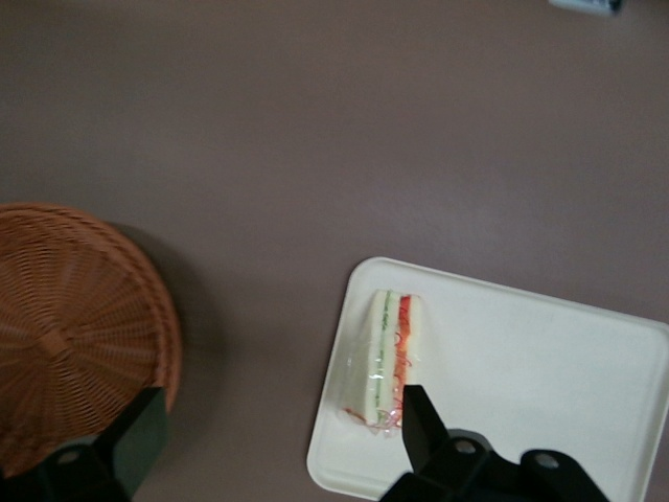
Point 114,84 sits 17.1 inches from the camera.
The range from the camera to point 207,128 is 17.2 inches.
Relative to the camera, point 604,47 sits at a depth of 17.2 inches.
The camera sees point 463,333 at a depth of 17.4 inches.
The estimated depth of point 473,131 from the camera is 17.3 inches.
